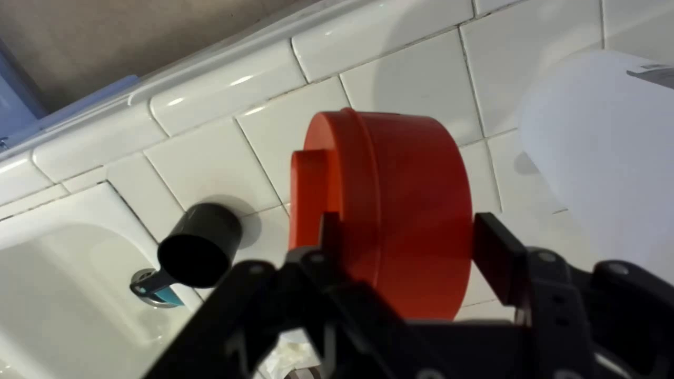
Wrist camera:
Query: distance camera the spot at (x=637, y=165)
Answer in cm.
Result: 23.2 centimeters
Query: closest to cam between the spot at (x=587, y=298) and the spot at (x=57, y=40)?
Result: the spot at (x=587, y=298)
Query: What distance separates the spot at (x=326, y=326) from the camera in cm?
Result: 10.3 centimeters
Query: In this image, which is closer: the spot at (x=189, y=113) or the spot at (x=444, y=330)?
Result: the spot at (x=444, y=330)
